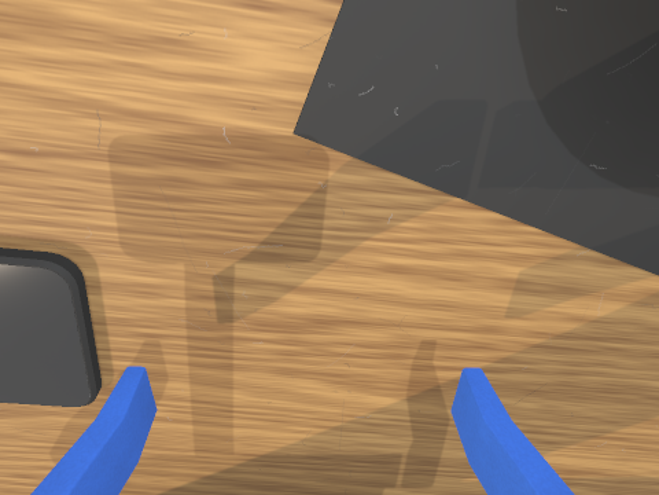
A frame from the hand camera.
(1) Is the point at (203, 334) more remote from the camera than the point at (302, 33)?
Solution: yep
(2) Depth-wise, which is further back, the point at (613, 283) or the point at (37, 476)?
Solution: the point at (37, 476)
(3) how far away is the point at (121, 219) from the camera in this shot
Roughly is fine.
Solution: approx. 0.14 m
